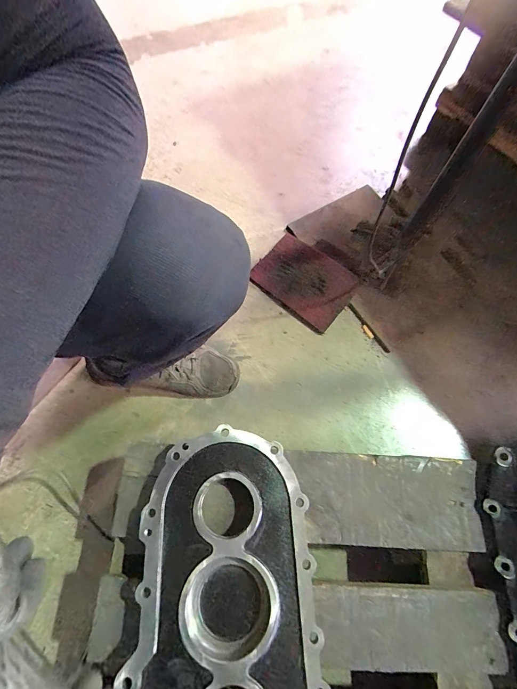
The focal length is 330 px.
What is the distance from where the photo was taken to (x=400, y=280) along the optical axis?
2.560ft

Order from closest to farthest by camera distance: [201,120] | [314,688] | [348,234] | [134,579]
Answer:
1. [314,688]
2. [134,579]
3. [348,234]
4. [201,120]

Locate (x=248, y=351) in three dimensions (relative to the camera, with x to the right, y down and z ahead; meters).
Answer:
(-0.021, 0.015, 0.708)

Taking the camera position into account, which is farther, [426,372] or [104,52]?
[426,372]

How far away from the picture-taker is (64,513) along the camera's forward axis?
56.4 centimetres

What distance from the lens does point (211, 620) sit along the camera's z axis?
400 millimetres

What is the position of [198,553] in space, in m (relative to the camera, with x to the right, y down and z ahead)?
(-0.075, 0.260, 0.410)

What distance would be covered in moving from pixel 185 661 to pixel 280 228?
820 mm

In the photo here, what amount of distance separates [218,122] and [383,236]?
587 mm

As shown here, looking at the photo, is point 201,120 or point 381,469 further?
point 201,120

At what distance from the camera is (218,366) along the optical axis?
637 mm

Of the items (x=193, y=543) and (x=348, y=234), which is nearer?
(x=193, y=543)

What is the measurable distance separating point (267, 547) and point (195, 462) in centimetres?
14.2

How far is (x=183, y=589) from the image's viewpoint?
38.9cm

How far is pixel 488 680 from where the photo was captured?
0.41 m

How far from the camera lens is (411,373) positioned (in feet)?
2.34

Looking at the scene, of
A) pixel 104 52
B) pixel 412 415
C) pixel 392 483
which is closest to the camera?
pixel 104 52

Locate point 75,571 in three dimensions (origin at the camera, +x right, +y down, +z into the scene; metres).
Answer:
(-0.297, 0.369, 0.536)

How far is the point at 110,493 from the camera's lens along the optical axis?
584 mm

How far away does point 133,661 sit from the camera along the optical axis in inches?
14.38

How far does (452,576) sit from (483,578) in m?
0.04

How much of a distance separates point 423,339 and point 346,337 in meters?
0.19

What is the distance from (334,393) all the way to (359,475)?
0.21 m
